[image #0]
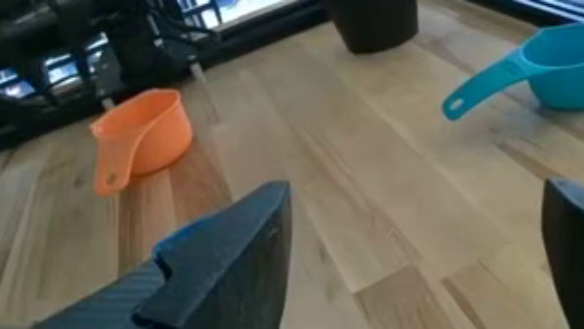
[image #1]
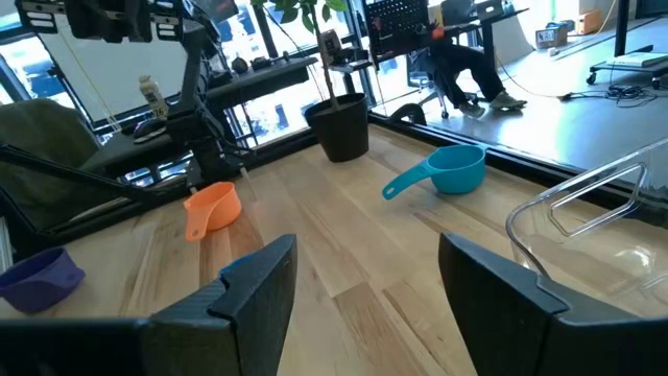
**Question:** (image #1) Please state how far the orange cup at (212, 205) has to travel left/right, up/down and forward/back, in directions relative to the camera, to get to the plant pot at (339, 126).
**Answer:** right by 191 millimeters; up by 133 millimeters; forward by 87 millimeters

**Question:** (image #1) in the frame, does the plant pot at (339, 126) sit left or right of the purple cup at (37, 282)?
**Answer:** right

